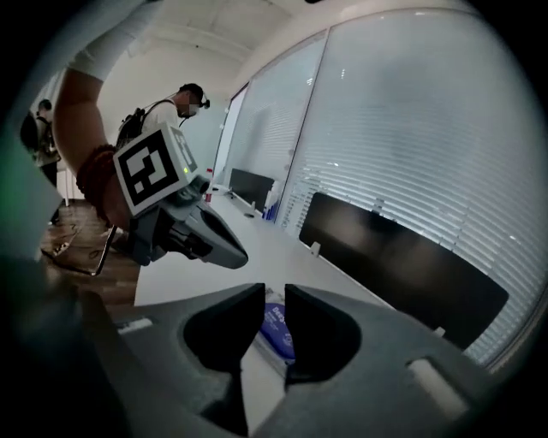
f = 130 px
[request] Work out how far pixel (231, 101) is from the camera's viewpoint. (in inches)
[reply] approximately 70.0 in
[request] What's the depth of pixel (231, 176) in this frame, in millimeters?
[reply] approximately 1273 mm
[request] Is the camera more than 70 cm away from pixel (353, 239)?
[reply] no
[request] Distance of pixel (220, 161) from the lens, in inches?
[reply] approximately 80.4 in
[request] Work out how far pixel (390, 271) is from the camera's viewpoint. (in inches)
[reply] approximately 11.9 in
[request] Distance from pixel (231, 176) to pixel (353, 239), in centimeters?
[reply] approximately 123.5 cm
